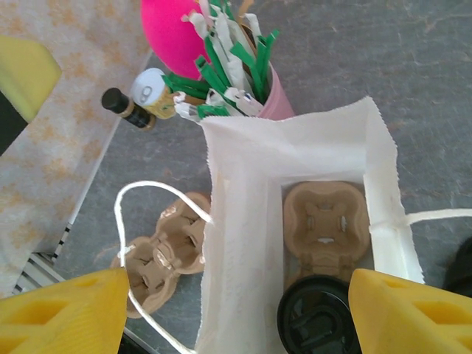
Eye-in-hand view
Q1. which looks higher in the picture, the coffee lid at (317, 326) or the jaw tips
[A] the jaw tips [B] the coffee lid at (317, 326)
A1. A

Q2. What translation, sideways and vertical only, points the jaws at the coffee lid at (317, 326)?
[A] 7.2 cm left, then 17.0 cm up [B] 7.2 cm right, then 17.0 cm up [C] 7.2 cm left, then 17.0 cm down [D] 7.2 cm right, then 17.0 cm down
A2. D

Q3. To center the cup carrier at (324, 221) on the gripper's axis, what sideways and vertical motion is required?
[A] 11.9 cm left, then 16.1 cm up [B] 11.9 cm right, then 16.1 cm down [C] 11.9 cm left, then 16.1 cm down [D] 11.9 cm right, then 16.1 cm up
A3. B

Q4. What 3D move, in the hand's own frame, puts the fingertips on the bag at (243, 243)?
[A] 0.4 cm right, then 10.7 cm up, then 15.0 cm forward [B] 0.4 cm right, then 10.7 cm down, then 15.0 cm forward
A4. B

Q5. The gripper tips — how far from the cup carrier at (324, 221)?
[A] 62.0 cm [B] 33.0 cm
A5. B

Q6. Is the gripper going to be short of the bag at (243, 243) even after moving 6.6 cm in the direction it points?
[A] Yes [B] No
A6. A

